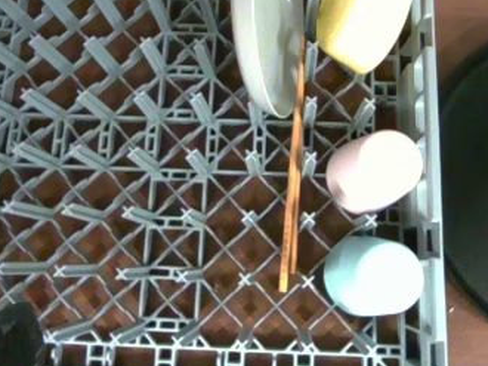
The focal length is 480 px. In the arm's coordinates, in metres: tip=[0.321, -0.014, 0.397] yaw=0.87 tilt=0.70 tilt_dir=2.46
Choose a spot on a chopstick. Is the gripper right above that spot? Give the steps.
Chopstick: at (293, 200)
Going straight down, the gripper lands at: (280, 286)
Offset right in the picture ≈ 0.012 m
Offset up in the picture ≈ 0.082 m
Picture right, in the arm's axes = (cos(yaw), sin(yaw)) = (cos(0.87), sin(0.87)) = (0.645, 0.764)
Picture up, in the arm's axes = (-sin(yaw), cos(yaw)) = (-0.764, 0.645)
Move = offset right · picture right + offset up · picture up = 0.012 · (0.645, 0.764) + 0.082 · (-0.764, 0.645) = (-0.055, 0.062) m
Goal = tip + move = (0.321, -0.014) + (-0.055, 0.062) = (0.266, 0.048) m
Length of the move = √((-0.055)² + 0.062²) = 0.083 m
Lined up (within 0.02 m)? 0.083 ≥ 0.02, so no
